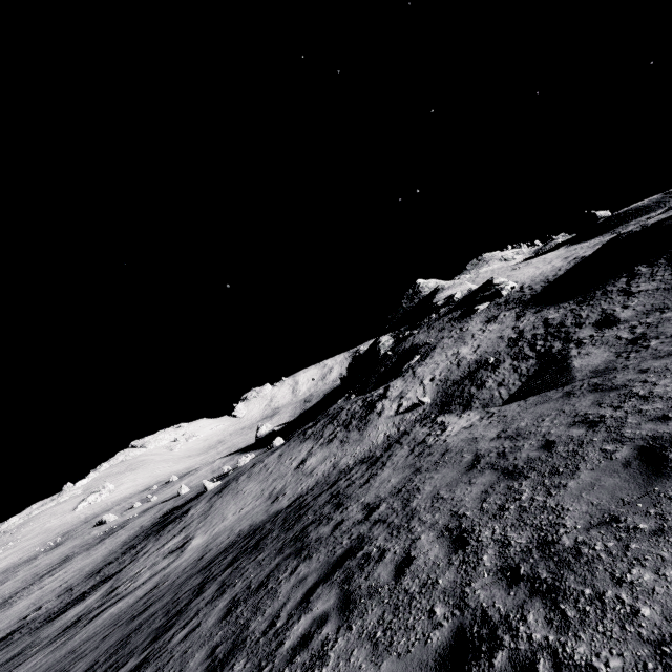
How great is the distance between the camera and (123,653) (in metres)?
8.87

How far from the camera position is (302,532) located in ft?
34.2

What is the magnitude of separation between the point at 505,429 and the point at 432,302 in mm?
50924

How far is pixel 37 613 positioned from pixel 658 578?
32.3 m

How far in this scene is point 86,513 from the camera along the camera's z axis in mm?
79750

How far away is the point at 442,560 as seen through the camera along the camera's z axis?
17.4ft

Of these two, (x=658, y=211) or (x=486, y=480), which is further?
(x=658, y=211)

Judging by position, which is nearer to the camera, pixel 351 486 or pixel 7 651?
pixel 351 486

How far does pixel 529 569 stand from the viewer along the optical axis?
4.18 meters

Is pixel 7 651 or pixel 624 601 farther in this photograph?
pixel 7 651

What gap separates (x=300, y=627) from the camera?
18.2 feet

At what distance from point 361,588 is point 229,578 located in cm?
646

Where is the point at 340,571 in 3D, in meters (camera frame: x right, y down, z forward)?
(0.09, 4.69, 6.68)

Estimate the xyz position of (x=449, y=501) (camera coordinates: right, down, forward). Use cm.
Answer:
(244, 355, 721)

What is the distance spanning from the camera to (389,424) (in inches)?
831

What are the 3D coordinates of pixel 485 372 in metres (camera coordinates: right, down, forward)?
(8.82, 2.13, 19.80)

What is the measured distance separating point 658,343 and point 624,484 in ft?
27.7

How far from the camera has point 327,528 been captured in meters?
9.66

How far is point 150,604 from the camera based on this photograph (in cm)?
1220

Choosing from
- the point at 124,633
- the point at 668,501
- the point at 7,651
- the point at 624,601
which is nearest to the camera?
the point at 624,601

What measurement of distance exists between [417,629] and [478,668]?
3.43 ft

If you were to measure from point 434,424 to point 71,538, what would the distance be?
7163 centimetres

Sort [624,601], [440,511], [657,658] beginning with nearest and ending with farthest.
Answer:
[657,658], [624,601], [440,511]
